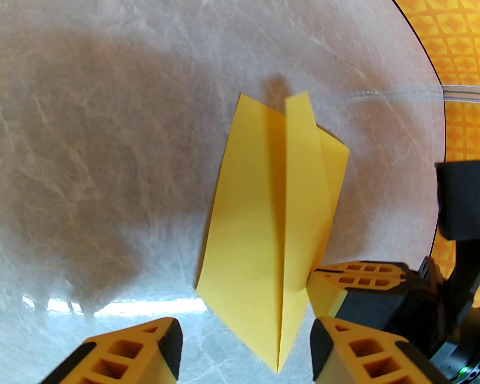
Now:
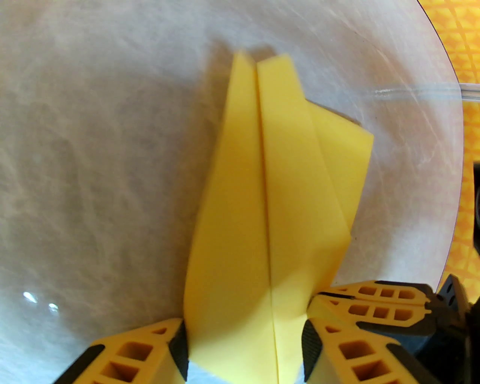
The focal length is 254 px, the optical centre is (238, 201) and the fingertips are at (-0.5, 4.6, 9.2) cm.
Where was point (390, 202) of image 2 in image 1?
[365, 194]
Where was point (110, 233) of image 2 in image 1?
[160, 212]
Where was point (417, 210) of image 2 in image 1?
[392, 201]
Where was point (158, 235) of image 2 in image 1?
[192, 213]
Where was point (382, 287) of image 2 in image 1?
[366, 264]
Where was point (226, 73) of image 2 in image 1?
[236, 100]
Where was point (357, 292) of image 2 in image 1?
[345, 268]
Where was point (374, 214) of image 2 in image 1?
[350, 203]
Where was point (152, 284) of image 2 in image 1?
[187, 250]
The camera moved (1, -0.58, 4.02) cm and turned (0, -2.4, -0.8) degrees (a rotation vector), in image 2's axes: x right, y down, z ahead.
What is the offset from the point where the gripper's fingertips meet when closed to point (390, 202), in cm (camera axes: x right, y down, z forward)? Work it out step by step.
Match in image 1: (365, 194)
Lens distortion: too large to triangulate
Estimated depth ≈ 16.2 cm
Right of the camera ≈ 11.3 cm
Down from the camera ≈ 0.1 cm
Offset = (right, down, depth) - fingertips = (11.3, 0.1, 16.2) - (-0.5, 4.6, 9.2) = (11.8, -4.5, 7.0) cm
Between the fingers? no
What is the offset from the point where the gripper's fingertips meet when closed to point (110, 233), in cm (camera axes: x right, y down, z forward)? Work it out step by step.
Match in image 1: (160, 212)
Lens distortion: too large to triangulate
Estimated depth ≈ 7.3 cm
Right of the camera ≈ -4.1 cm
Down from the camera ≈ 1.0 cm
Offset = (right, down, depth) - fingertips = (-4.1, 1.0, 7.3) - (-0.5, 4.6, 9.2) = (-3.6, -3.6, -1.9) cm
Between the fingers? no
